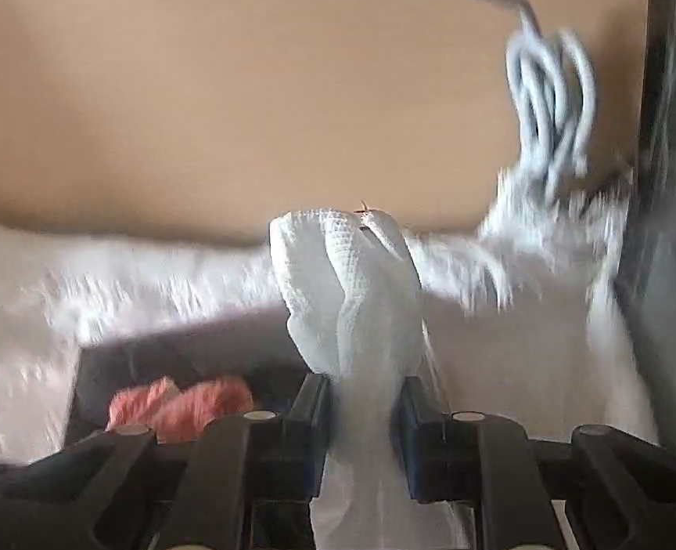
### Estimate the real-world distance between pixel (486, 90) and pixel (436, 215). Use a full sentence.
The straight-line distance between pixel (486, 90) and pixel (436, 215) is 85 millimetres.

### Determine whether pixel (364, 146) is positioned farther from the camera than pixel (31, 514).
Yes

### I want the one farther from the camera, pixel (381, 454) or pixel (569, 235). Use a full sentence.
Measured from the camera, the farther of pixel (381, 454) and pixel (569, 235) is pixel (569, 235).

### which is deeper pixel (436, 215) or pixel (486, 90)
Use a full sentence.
As for pixel (436, 215) and pixel (486, 90), the farther away is pixel (436, 215).

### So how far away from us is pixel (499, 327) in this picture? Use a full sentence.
By my estimate, pixel (499, 327) is 343 millimetres from the camera.

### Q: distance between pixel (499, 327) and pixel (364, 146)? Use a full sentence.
The distance from pixel (499, 327) to pixel (364, 146) is 135 millimetres.

